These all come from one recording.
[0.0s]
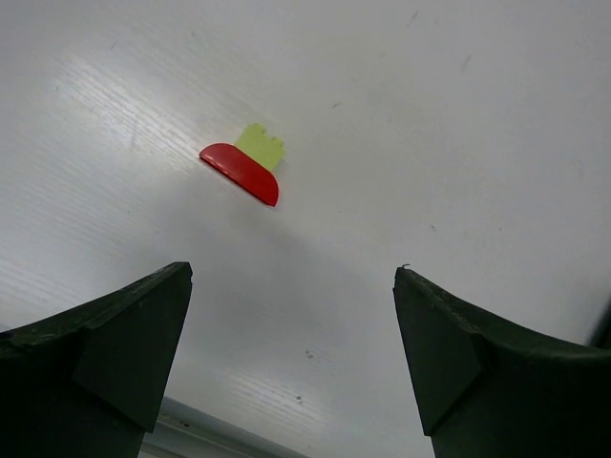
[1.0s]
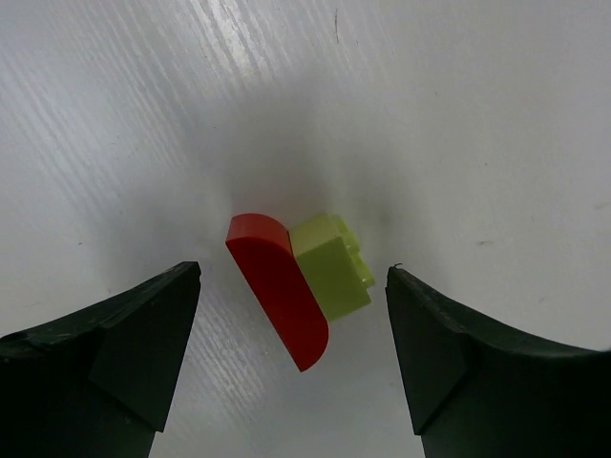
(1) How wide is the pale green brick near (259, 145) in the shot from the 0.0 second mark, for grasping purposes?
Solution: 20 millimeters
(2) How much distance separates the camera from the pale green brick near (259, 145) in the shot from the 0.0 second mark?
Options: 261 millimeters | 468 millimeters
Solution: 261 millimeters
